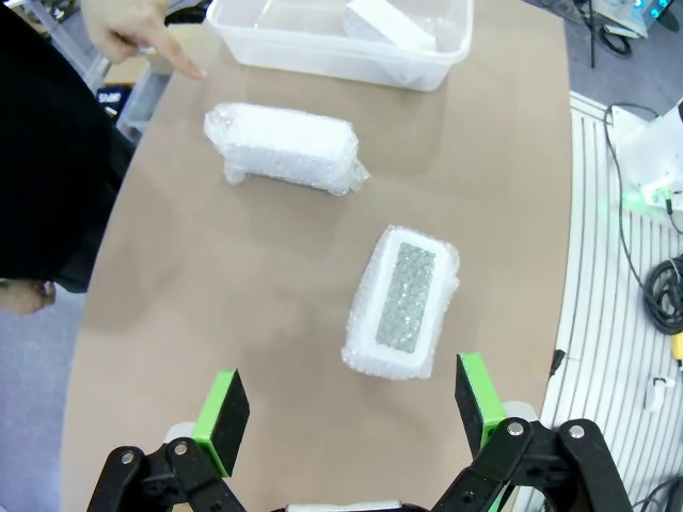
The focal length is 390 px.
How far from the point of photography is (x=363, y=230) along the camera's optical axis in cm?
45.4

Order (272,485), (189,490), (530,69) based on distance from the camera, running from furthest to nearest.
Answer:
(530,69) > (272,485) > (189,490)

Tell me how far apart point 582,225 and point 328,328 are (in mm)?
493

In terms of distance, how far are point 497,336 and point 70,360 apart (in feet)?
5.32

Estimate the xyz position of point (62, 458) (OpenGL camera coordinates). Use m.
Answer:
(-0.398, -0.275, -0.388)

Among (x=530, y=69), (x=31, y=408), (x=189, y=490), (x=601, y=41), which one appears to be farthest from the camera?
(x=601, y=41)

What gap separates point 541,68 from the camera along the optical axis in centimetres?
50.9

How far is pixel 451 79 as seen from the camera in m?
0.50

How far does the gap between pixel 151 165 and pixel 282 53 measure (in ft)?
0.75

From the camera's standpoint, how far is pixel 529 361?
1.398 feet

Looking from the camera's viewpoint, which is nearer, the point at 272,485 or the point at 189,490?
the point at 189,490

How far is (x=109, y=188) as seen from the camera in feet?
2.04

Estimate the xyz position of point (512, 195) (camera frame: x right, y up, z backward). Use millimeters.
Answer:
(215, 86, -466)

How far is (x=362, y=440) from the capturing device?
40.8 cm

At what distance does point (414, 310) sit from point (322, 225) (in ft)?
0.51

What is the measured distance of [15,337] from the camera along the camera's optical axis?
1.31 m

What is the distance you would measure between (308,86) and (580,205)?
50.6cm

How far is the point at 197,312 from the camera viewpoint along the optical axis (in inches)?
17.02

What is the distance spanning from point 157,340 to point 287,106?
0.34 m

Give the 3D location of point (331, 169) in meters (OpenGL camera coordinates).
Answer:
(-0.015, 0.097, -0.395)

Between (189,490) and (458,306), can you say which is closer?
(189,490)

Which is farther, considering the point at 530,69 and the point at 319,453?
the point at 530,69

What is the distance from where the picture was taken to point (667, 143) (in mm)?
491
